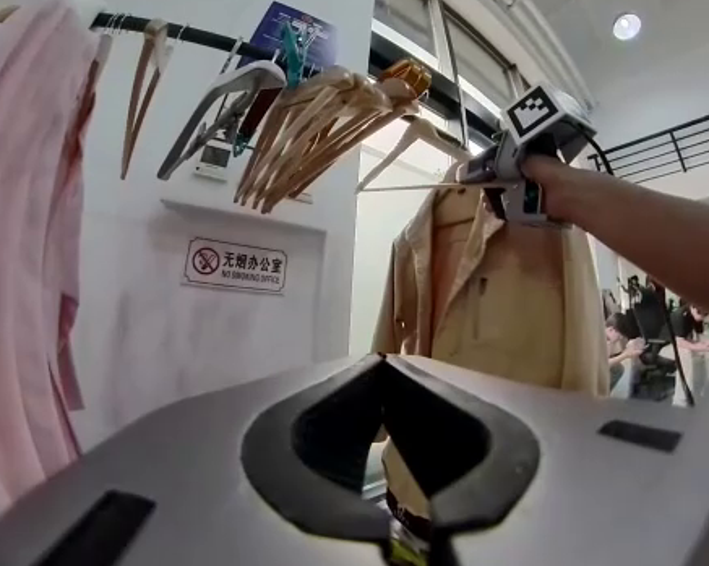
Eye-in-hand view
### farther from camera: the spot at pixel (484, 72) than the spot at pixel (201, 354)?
yep

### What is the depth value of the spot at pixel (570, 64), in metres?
2.18 m

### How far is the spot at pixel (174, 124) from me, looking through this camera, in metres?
0.49 m

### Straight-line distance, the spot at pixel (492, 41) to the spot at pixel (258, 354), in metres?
4.67 m

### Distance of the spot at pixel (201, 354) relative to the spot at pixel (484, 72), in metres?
3.86 m

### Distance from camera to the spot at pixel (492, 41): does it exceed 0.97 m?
yep

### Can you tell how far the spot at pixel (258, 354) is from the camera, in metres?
0.62 m

